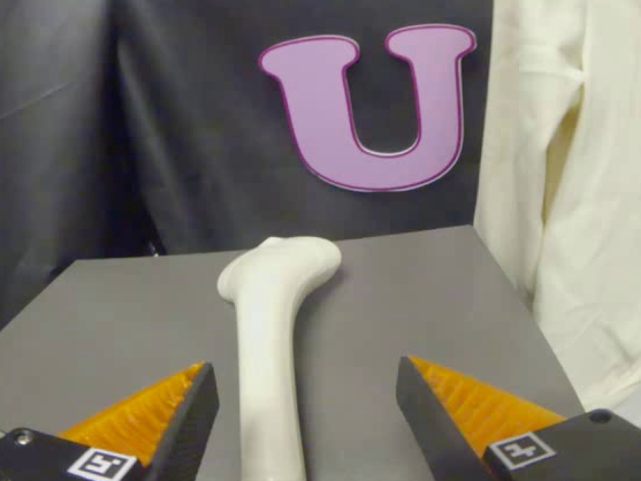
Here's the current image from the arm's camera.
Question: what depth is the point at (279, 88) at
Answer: 0.517 m.

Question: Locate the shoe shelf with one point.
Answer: Not in view.

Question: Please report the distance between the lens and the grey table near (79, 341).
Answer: 0.276 m.

